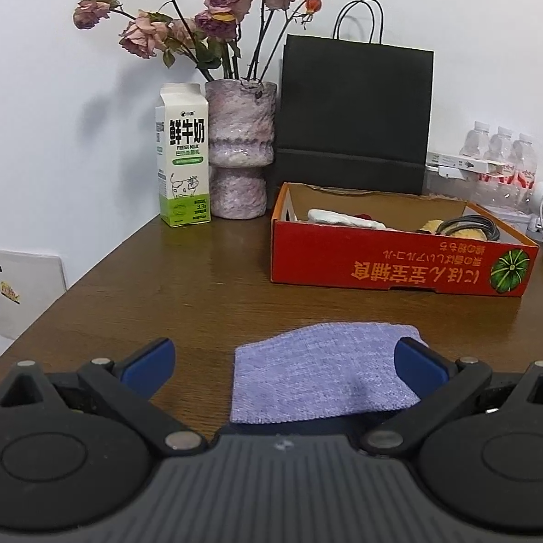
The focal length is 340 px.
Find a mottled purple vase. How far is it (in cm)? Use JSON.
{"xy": [242, 105], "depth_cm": 50.8}
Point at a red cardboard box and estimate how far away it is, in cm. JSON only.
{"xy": [308, 253], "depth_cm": 35.7}
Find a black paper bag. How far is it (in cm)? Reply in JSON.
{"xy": [354, 112], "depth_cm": 52.0}
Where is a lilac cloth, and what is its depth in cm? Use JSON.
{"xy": [326, 370], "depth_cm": 20.0}
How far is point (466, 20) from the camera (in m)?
0.521
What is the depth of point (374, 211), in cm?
56.0
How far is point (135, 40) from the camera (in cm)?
37.1
